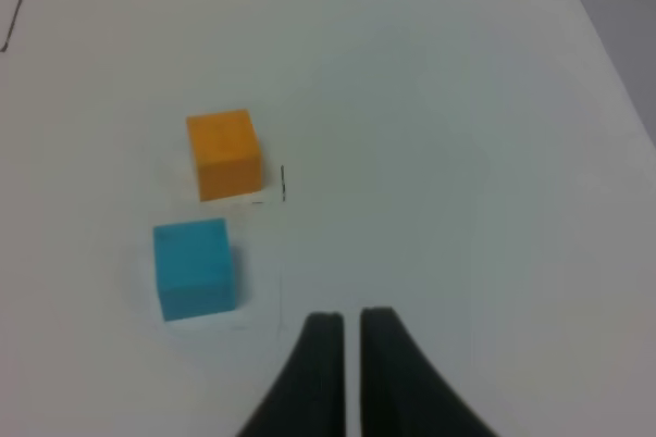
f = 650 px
If this photo were printed on thin paper and viewed from the printed side, on which side would the blue cube @ (197, 269) be: left or right?

Left

To spot the blue cube @ (197, 269) near the end of an edge-to-edge sweep of the photo, should the sweep begin at the left or right edge?

Right

